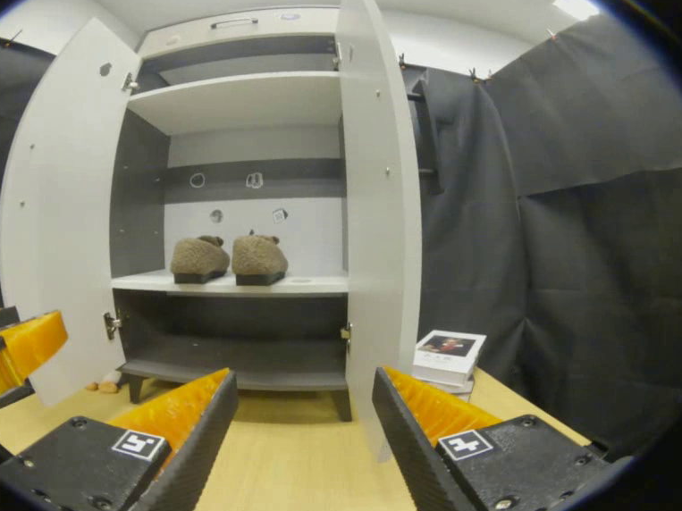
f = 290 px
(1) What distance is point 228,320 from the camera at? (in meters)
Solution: I'd estimate 0.670 m.
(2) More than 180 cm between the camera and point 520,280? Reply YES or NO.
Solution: NO
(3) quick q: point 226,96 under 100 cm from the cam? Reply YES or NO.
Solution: YES
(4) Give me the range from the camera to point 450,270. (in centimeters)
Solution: That's 109.9 cm.
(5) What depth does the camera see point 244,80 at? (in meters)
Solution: Depth: 0.464 m.
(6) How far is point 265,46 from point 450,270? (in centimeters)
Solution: The distance is about 107.0 cm.
